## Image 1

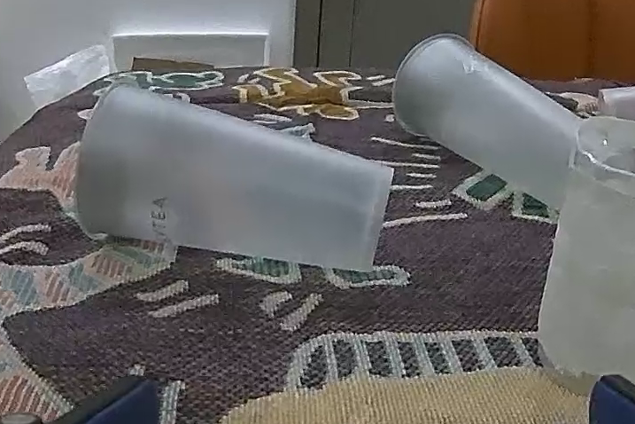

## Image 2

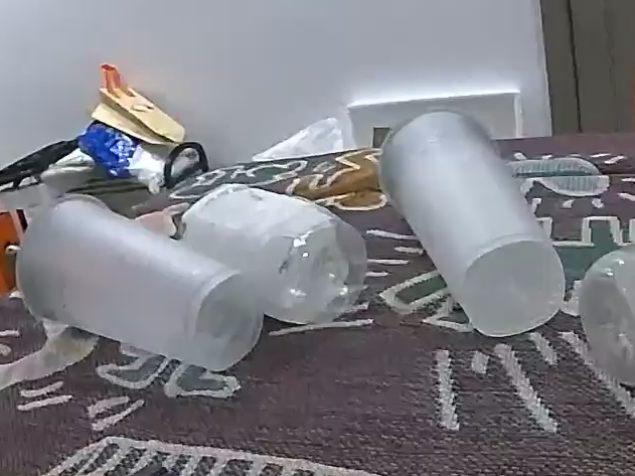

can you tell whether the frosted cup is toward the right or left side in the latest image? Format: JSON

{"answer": "right"}

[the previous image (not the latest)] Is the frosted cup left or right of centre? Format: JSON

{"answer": "left"}

